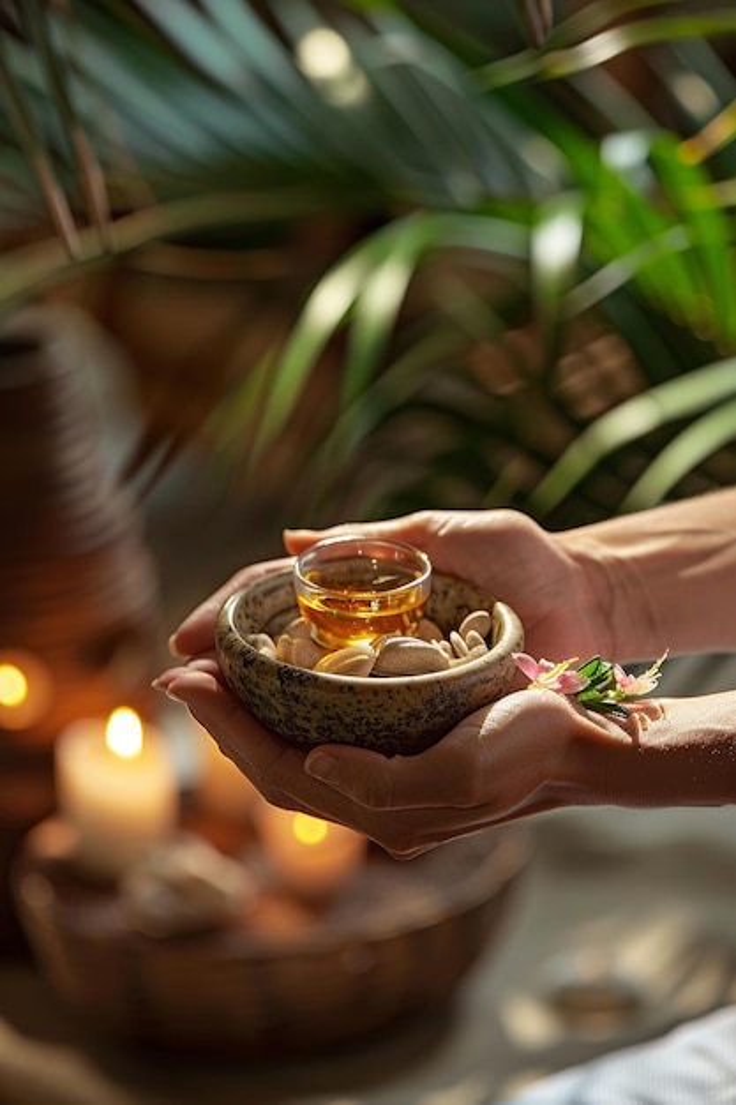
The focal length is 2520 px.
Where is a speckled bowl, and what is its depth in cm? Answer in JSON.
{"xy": [360, 698], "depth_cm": 88.2}
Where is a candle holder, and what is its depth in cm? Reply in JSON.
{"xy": [270, 948], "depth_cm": 133.6}
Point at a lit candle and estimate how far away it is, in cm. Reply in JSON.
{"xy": [115, 791], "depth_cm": 145.4}
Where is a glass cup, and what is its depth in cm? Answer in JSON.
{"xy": [360, 588], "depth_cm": 97.9}
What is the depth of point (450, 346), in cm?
139.3
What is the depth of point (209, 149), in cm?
144.6
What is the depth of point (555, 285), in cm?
117.5
